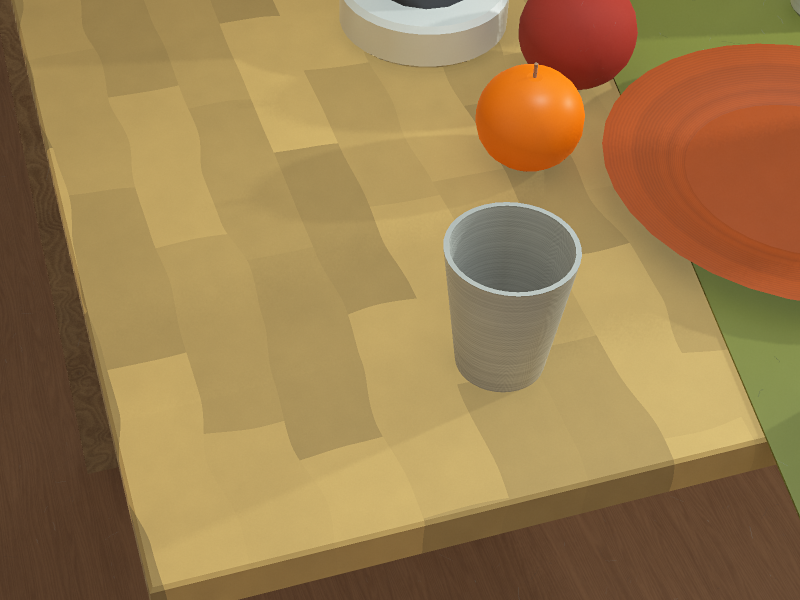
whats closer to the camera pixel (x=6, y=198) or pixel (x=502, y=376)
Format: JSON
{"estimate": "pixel (x=502, y=376)"}

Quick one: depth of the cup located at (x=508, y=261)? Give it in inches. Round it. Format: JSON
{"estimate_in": 32}

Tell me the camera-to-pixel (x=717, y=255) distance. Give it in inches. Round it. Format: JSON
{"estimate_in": 34}

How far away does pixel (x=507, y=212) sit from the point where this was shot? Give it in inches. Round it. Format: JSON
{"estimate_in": 31}

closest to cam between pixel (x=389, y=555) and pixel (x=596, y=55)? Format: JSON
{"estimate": "pixel (x=389, y=555)"}

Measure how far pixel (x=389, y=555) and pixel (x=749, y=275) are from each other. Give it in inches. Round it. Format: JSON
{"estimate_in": 11}

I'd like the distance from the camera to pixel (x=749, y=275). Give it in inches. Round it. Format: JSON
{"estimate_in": 34}

